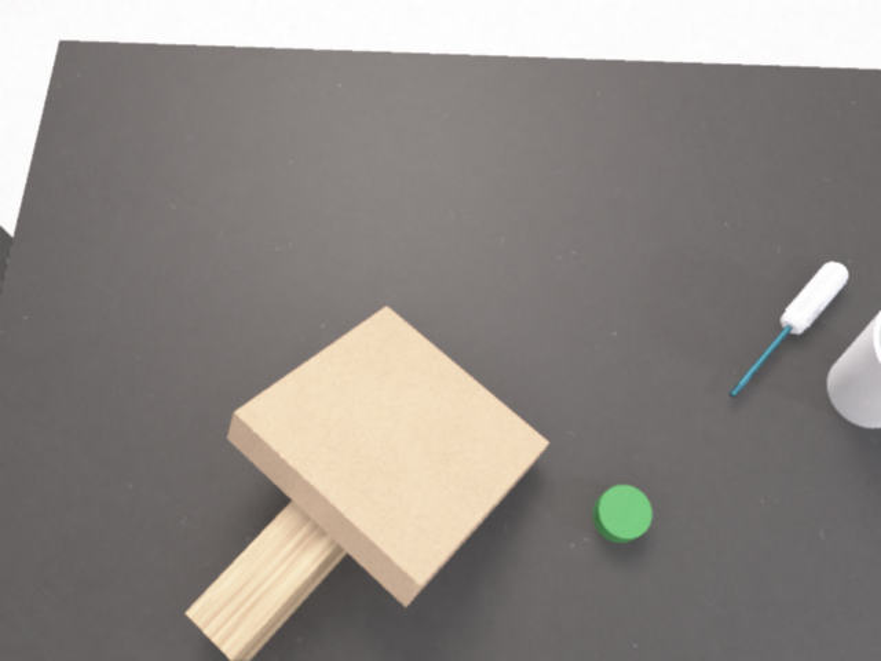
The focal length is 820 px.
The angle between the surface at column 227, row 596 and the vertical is 90°.
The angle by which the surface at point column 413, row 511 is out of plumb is 64°.
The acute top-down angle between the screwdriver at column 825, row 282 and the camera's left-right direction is 47°.
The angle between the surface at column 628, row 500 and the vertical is 90°.
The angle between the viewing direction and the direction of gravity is 22°.
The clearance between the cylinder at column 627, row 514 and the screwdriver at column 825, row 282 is 10.9 centimetres.
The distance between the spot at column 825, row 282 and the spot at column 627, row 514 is 25.1 centimetres.
